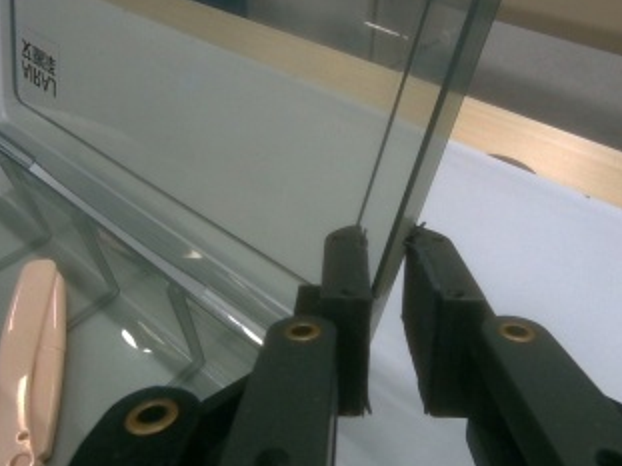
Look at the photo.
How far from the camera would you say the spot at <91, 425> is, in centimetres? The depth is 13.8 centimetres.
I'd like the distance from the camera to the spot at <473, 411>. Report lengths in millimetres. That's 72 millimetres.
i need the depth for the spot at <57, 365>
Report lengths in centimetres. About 14.5 centimetres from the camera.
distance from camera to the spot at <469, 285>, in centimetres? It's about 7.8 centimetres away.
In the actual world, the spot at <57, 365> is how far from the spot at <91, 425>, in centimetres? Just about 2.3 centimetres.
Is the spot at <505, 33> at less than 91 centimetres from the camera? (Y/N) N
